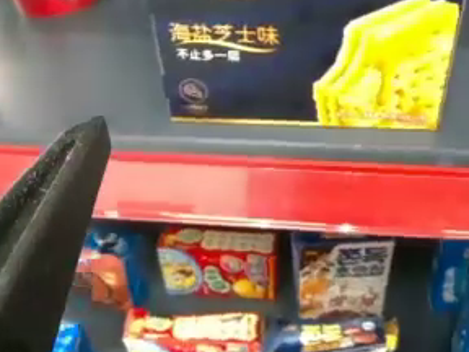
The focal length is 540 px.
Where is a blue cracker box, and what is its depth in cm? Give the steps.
Location: (308, 15)
Opposite edges: (154, 26), (457, 30)
Span in the image = √((457 − 154)² + (30 − 26)²) = 303 px
Physical span ≈ 15.6 cm
Distance from the camera = focal length × physical span / span in the image = 540 × 15.6 / 303 = 27.8 cm
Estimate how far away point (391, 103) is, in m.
0.300
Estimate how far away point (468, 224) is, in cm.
30.2
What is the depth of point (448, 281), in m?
0.649
